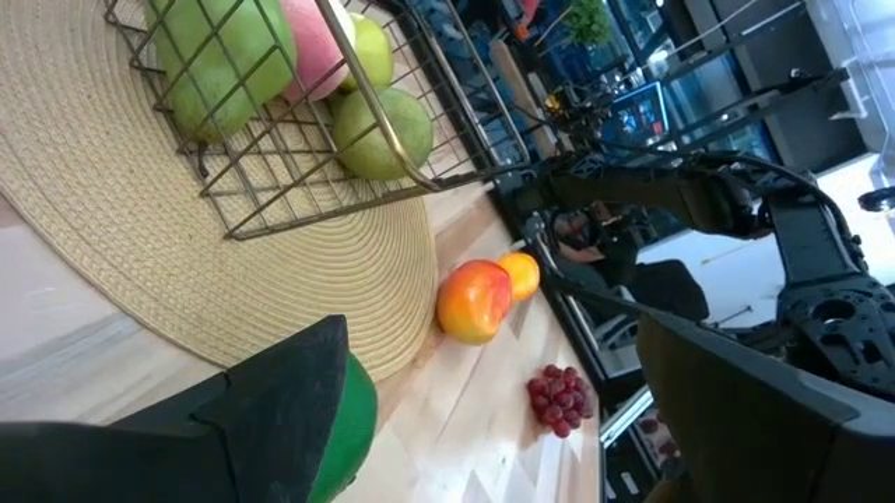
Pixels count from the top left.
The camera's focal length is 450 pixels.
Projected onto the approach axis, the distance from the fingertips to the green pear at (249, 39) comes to 15 cm.
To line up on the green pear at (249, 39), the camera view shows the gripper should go up.
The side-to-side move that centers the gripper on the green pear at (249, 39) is 11 cm to the left.
